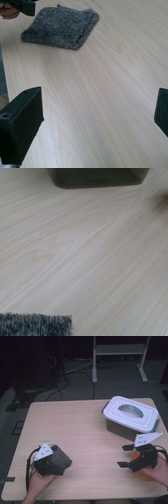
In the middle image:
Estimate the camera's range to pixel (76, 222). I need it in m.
Pixel (76, 222) sits about 0.307 meters away.
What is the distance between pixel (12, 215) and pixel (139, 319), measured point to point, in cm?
It comes to 22.9 centimeters.
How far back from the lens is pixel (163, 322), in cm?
Estimated at 21.0 centimeters.
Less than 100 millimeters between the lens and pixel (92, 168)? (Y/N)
N
